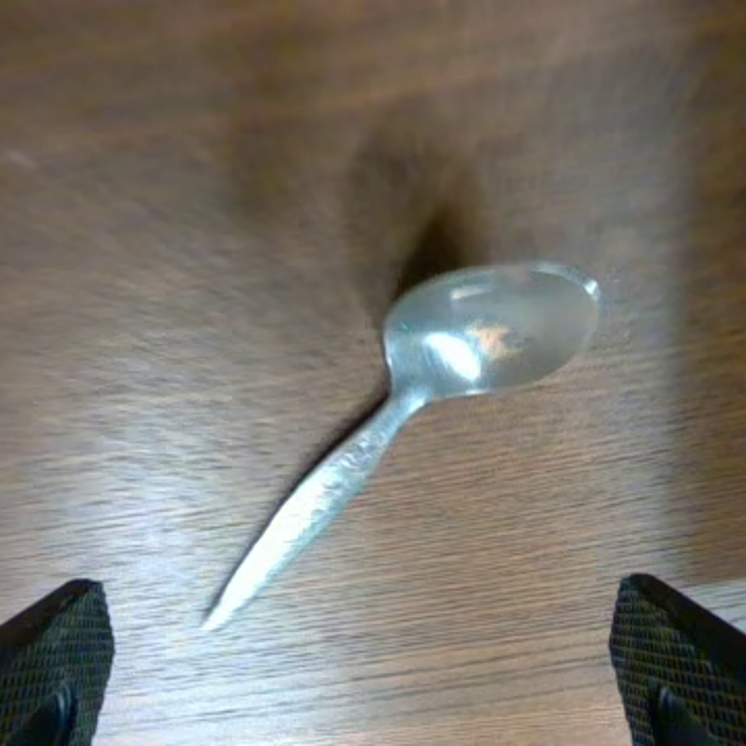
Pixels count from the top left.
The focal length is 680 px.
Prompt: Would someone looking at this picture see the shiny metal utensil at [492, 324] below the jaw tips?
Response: No.

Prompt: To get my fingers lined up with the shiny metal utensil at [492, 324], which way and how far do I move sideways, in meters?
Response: Close to 0.021 m right.

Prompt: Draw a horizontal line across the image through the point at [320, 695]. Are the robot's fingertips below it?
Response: No.

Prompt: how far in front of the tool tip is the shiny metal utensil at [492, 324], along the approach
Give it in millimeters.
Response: 29 mm forward.

